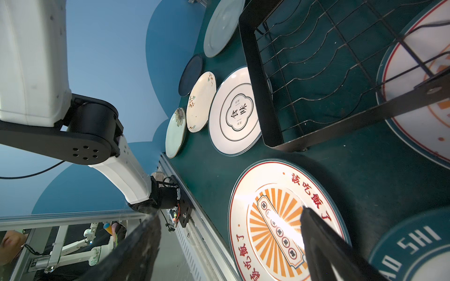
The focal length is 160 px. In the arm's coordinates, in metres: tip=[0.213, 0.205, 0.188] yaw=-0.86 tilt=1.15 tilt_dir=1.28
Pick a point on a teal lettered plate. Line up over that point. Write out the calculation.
Teal lettered plate: at (410, 256)
Spot straight below the gripper: (328, 209)
Offset right in the image ≈ 0.056 m
Offset up in the image ≈ -0.035 m
Image right, in the arm's axes = (cos(yaw), sin(yaw)) = (cos(-0.86), sin(-0.86)) = (0.652, -0.758)
Image up, in the arm's axes = (-sin(yaw), cos(yaw)) = (0.758, 0.652)
Move = offset right · image right + offset up · image up = 0.056 · (0.652, -0.758) + (-0.035) · (0.758, 0.652) = (0.010, -0.065) m
New position = tip + move = (0.213, 0.205) + (0.010, -0.065) = (0.223, 0.140) m
Distance to move = √(0.010² + (-0.065)²) = 0.066 m
Lined up before moving (within 0.02 m)? 0.066 ≥ 0.02, so no
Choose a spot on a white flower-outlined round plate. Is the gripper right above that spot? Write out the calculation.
White flower-outlined round plate: at (233, 122)
Spot straight below the gripper: (328, 209)
Offset right in the image ≈ -0.171 m
Offset up in the image ≈ 0.176 m
Image right, in the arm's axes = (cos(yaw), sin(yaw)) = (cos(-0.86), sin(-0.86)) = (0.652, -0.758)
Image up, in the arm's axes = (-sin(yaw), cos(yaw)) = (0.758, 0.652)
Move = offset right · image right + offset up · image up = -0.171 · (0.652, -0.758) + 0.176 · (0.758, 0.652) = (0.022, 0.244) m
New position = tip + move = (0.213, 0.205) + (0.022, 0.244) = (0.235, 0.449) m
Distance to move = √(0.022² + 0.244²) = 0.245 m
Lined up (within 0.02 m)? 0.245 ≥ 0.02, so no
